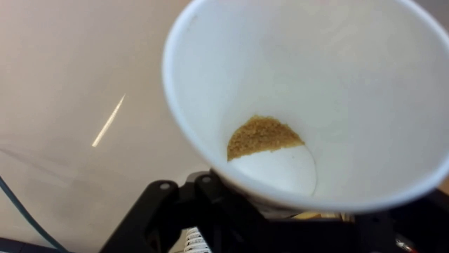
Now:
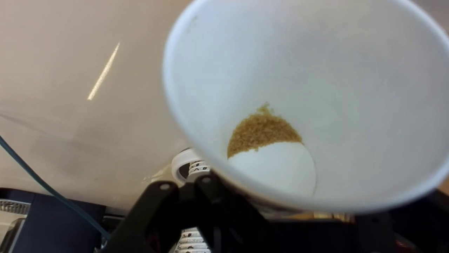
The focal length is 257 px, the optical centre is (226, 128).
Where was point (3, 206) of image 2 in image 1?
out of view
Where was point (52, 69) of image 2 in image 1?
[63, 101]
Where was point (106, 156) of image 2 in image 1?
[106, 197]
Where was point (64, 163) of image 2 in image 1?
[61, 206]
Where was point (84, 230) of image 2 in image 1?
out of view
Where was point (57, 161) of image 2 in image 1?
[53, 203]
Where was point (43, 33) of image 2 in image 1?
[58, 64]
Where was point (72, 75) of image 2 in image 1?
[81, 106]
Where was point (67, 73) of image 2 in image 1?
[76, 105]
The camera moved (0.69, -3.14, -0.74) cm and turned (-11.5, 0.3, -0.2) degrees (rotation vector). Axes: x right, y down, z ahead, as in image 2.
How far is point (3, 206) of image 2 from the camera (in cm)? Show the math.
Match in image 1: out of view, so can't triangulate
Depth by eye ≈ 97.1 cm
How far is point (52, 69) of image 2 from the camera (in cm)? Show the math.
Match in image 1: (63, 101)
Lens distortion: small
Without the rotation = (63, 101) rotated by (11.5, -0.3, 0.2) degrees = (54, 46)
Parallax in y = 46 − 69 = -23 px
Pixels from centre = 46 − 128 = -82 px
Depth = (focal length × move down − pixels from centre × move ahead) / parallax = (257 × (-3.14) − (-82) × (-0.74)) / (-23) = (-806.98 − 60.68) / (-23) = -867.66 / (-23) = 37.7 cm
